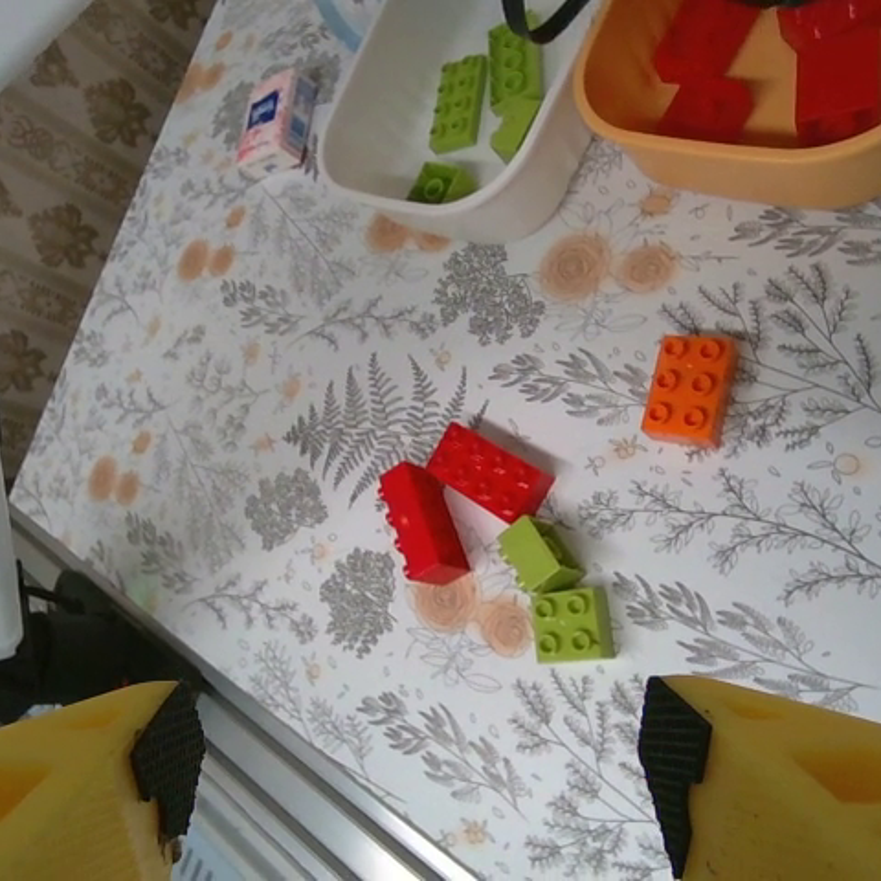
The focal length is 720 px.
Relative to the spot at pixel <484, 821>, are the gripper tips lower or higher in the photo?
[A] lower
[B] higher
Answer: B
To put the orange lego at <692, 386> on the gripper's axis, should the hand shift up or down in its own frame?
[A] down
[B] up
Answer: A
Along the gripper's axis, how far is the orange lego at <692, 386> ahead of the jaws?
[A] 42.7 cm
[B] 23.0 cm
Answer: B
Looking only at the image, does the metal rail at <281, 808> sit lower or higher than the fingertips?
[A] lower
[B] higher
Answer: A
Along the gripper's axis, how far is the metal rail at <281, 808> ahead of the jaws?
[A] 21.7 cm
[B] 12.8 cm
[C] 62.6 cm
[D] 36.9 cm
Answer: A
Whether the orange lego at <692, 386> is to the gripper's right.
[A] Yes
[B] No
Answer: A
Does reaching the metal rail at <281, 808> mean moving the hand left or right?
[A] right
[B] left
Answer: B
